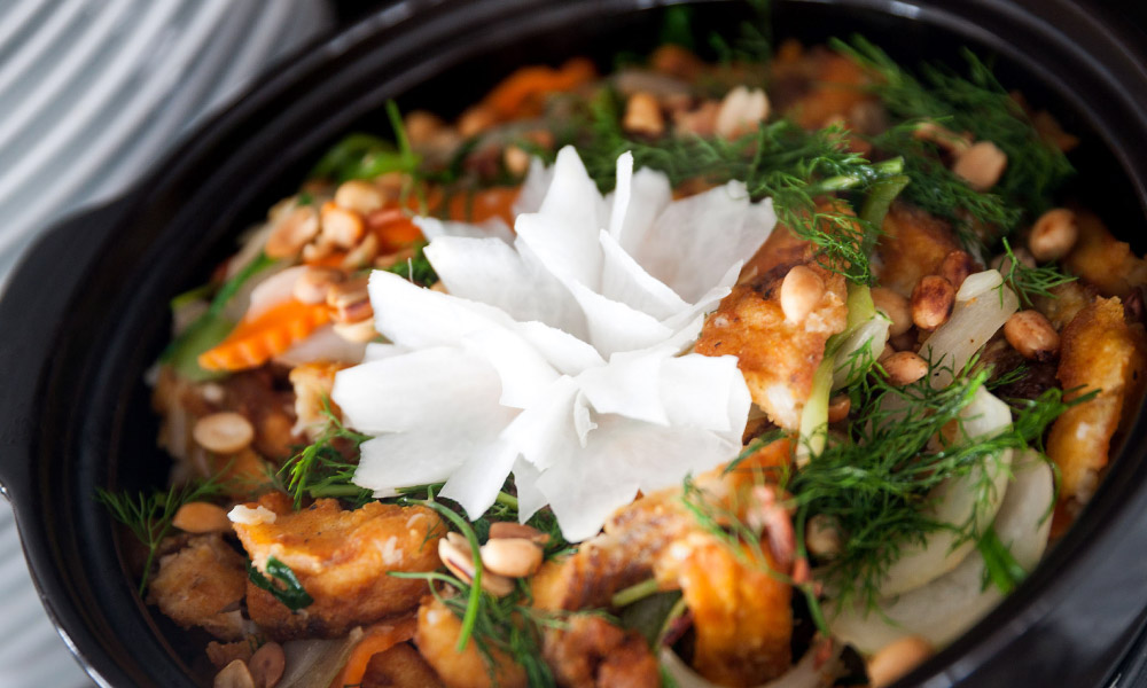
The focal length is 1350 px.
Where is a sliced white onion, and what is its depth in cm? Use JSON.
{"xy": [967, 579], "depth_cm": 27.0}
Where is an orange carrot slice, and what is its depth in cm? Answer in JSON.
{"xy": [265, 336], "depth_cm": 34.8}
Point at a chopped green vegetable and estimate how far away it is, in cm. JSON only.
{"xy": [209, 326], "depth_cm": 36.4}
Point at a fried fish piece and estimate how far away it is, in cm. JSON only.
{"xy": [340, 562], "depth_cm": 29.7}
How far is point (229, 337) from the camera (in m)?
0.36
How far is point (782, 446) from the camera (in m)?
0.28
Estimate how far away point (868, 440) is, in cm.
28.3
